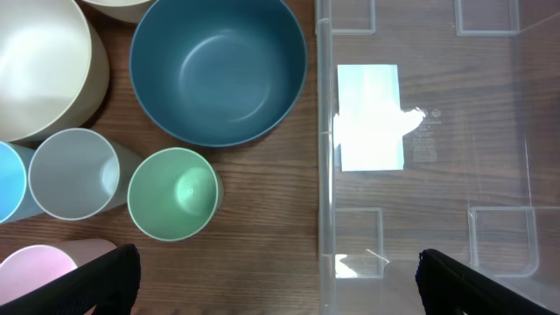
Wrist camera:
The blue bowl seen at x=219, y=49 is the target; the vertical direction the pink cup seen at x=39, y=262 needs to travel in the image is up.
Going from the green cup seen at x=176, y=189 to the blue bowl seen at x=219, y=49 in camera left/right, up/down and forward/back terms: 4.3 cm right, 16.2 cm up and 1.9 cm forward.
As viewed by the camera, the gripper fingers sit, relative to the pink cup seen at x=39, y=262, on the right.
